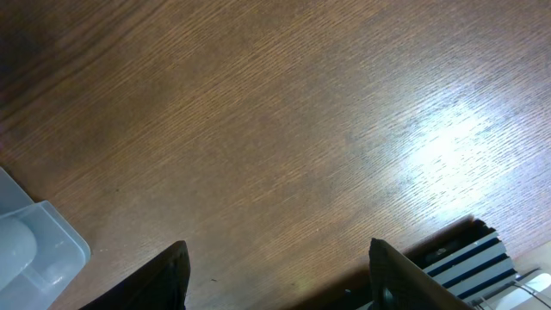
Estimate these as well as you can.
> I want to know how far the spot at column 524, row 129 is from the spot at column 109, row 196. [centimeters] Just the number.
38.6
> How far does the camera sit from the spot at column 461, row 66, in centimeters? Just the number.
23.5
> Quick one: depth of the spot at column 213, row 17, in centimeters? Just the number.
22.7
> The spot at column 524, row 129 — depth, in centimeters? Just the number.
24.8
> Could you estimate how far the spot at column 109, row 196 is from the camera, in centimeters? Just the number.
26.3
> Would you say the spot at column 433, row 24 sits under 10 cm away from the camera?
no
